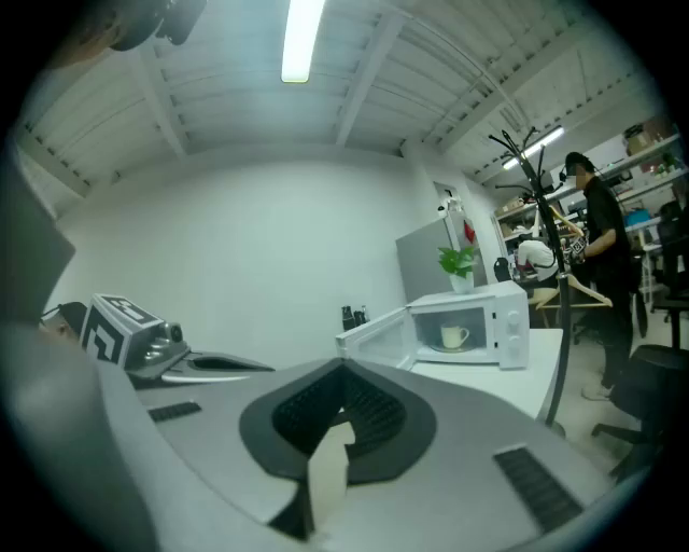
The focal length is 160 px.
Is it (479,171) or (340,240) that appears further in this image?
(479,171)

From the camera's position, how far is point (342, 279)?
4.167 feet

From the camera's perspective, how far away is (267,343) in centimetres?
102.1

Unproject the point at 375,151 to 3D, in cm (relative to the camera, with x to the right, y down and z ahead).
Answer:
(37.5, -152.1, 169.5)

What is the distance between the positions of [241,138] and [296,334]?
1956 mm

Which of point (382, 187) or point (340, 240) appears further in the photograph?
point (382, 187)

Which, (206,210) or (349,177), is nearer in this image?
(206,210)

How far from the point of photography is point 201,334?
88.6cm

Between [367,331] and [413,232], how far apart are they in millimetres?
1021

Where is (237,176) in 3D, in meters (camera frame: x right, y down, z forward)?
(-0.942, -0.873, 1.147)

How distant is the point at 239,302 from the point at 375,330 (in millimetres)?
979

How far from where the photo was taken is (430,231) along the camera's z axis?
1088 millimetres

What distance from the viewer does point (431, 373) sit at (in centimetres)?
49.2

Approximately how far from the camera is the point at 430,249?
1.114 metres

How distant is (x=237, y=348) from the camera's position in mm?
950

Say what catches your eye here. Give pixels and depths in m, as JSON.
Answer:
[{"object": "cup", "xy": [455, 337], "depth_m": 0.536}]

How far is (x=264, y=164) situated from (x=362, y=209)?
1.014m

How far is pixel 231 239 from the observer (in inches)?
41.91
